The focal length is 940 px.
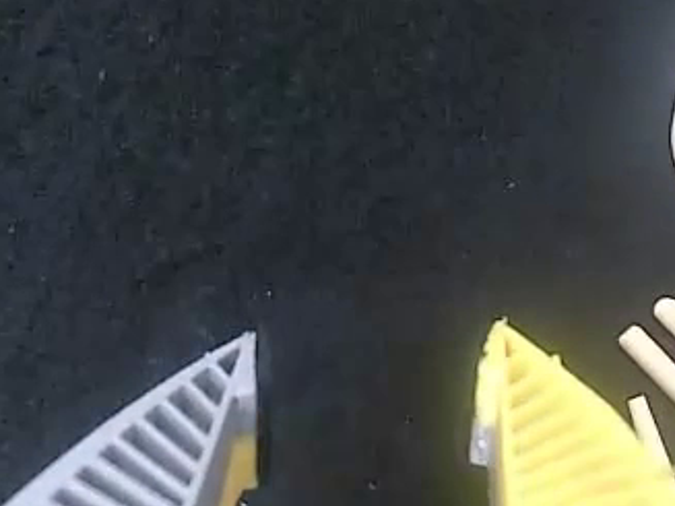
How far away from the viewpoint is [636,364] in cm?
19.7

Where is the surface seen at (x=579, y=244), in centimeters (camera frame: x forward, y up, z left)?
(20.3, 0.2, -5.2)

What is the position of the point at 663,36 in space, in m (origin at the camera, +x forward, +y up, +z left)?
(0.219, 0.051, -0.077)

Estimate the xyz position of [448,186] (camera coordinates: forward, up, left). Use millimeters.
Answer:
(202, 14, -24)

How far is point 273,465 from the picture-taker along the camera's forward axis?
0.183 m

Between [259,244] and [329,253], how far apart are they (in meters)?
0.015

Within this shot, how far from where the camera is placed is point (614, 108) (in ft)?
0.696

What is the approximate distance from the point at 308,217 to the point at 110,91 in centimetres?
4.9

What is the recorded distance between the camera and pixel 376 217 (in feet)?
0.651

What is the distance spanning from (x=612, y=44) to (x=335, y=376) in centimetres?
10.2

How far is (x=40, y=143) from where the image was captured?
0.634ft

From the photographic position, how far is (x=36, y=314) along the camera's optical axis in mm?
184

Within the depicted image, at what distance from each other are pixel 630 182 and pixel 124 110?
0.111 metres

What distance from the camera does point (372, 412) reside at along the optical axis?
18.8cm

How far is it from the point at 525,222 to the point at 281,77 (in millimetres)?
62

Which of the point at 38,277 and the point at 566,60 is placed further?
the point at 566,60

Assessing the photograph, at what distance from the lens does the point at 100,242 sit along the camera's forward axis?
189 mm

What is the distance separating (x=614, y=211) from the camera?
206 millimetres

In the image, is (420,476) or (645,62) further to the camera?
(645,62)

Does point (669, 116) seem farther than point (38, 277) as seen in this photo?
Yes
